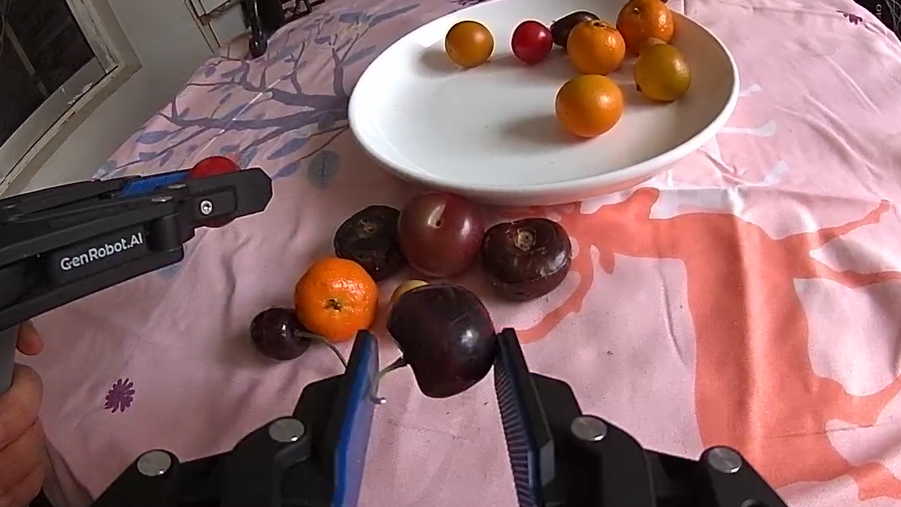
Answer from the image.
Query: Tell me whether the dark cherry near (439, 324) has to head closer to the camera or farther from the camera to reach the white plate near (481, 132). Answer in JSON.
Result: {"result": "farther"}
Query: Is the dark cherry skinnier than 5 cm? Answer in JSON.
Result: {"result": true}
Query: I need the image direction: is the dark cherry up or down from the white plate near (481, 132) in this shot? Answer in JSON.
Result: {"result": "down"}
